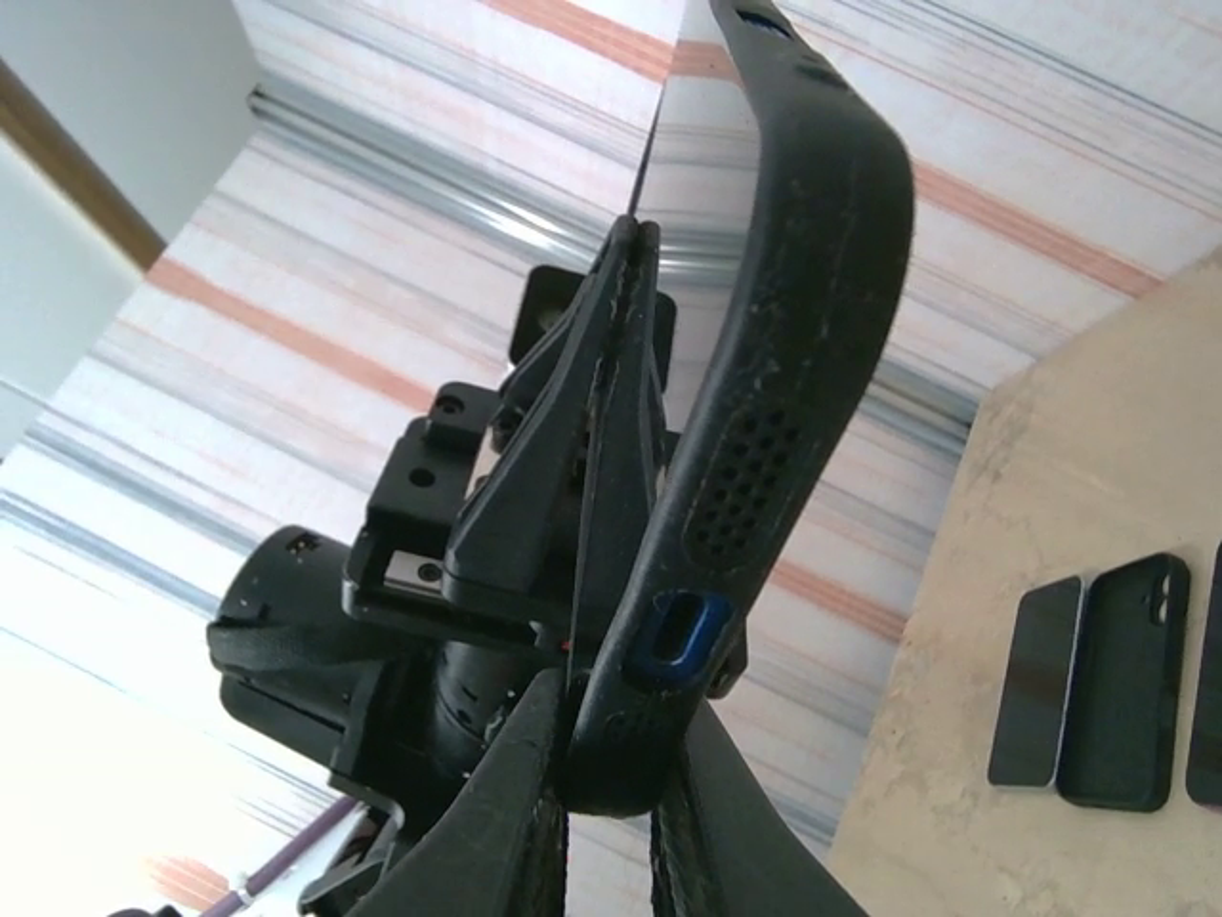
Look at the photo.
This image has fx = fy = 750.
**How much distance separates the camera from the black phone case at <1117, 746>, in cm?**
Approximately 41.9 cm.

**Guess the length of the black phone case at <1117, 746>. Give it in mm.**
It comes to about 151 mm.

